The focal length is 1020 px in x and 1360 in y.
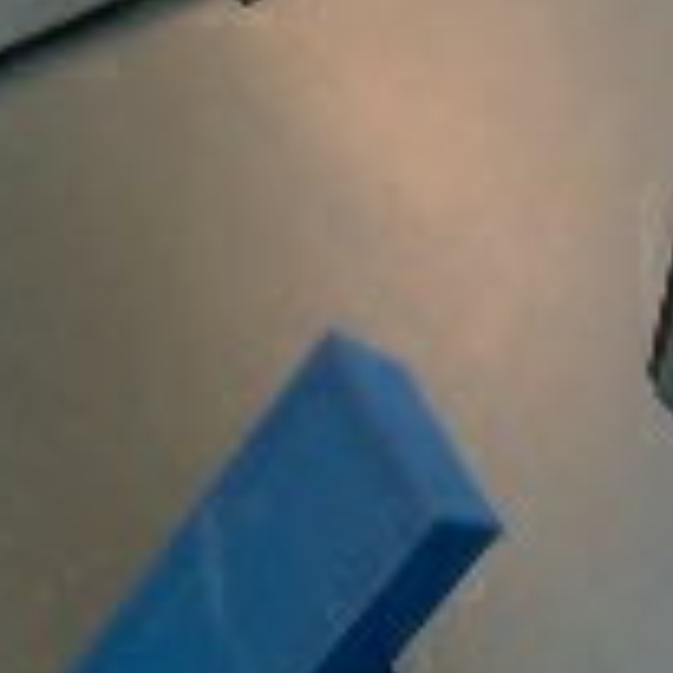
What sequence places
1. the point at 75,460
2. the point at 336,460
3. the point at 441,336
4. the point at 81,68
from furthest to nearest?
the point at 81,68
the point at 441,336
the point at 75,460
the point at 336,460

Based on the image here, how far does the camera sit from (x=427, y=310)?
285 millimetres

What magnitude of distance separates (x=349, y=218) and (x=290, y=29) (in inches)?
2.39

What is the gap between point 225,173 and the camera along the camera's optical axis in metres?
0.301

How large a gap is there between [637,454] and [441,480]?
12.7 cm

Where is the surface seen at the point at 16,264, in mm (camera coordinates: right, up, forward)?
(-85, 14, 281)

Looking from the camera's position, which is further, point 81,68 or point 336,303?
point 81,68

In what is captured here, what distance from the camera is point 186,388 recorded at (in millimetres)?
268

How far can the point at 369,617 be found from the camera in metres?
0.158

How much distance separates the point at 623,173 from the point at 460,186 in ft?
0.176

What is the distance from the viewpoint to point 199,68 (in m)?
0.318

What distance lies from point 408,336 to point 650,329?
71 millimetres

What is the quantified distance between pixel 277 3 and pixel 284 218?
0.068 m

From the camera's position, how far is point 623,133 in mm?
322

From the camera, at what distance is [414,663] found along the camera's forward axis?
9.44 inches

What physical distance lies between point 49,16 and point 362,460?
0.198 m

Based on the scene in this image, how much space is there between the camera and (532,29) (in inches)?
13.39

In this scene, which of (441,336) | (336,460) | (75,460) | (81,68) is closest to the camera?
(336,460)

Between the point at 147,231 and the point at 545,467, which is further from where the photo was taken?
the point at 147,231

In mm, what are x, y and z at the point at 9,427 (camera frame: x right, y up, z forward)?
(-80, -17, 259)

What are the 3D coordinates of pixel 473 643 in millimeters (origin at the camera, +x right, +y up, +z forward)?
(33, -55, 243)

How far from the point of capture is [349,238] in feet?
0.966

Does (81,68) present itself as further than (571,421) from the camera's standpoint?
Yes
